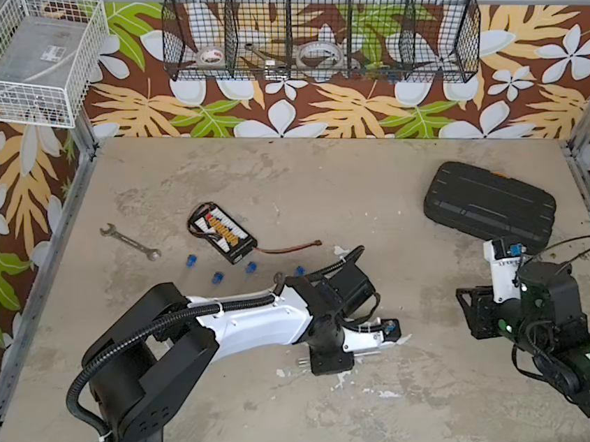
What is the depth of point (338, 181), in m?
1.17
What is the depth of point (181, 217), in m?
1.09
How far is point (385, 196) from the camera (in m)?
1.12
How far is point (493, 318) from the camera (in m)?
0.72
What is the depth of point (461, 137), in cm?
126.7
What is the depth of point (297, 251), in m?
1.03
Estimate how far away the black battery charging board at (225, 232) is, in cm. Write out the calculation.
Real size ≈ 14.6 cm
Opposite edges: (201, 208), (249, 256)
Size in pixels = sqrt((249 - 201)^2 + (256 - 208)^2) = 68 px
Focal length ≈ 510 px
Depth = focal length * real size / size in pixels = 510 * 14.6 / 68 = 109.5 cm
